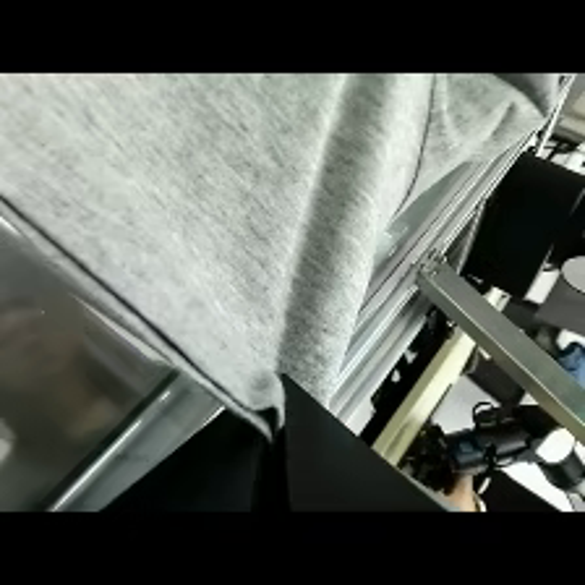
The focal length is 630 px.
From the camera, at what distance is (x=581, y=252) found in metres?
0.596

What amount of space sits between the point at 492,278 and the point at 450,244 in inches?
4.17

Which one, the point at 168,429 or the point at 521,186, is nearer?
the point at 168,429

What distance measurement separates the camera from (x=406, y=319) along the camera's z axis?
0.630 m

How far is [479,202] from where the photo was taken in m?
0.578

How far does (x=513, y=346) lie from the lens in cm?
47.7

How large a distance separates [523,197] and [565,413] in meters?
0.245

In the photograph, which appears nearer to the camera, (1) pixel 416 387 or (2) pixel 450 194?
(2) pixel 450 194

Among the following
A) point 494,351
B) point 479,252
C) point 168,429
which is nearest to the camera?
point 168,429

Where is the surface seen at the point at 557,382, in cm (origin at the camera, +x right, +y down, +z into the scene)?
(20.9, 5.9, 46.0)

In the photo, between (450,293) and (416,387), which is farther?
(416,387)

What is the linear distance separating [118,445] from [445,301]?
1.011ft

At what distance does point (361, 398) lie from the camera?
583mm

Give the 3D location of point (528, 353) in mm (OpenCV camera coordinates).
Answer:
(194, 39, 475)

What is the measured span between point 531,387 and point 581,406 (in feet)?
0.114

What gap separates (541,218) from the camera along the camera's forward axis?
59.8cm

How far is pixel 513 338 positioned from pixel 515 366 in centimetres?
2.8

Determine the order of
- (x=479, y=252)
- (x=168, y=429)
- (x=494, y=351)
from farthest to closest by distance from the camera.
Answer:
(x=479, y=252)
(x=494, y=351)
(x=168, y=429)

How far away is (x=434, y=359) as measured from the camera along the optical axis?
2.775ft

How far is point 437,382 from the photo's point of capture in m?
0.901

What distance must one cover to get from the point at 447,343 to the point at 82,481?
673 millimetres

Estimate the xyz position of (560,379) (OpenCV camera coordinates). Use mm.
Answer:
(212, 57, 463)

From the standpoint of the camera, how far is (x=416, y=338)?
70.5 centimetres
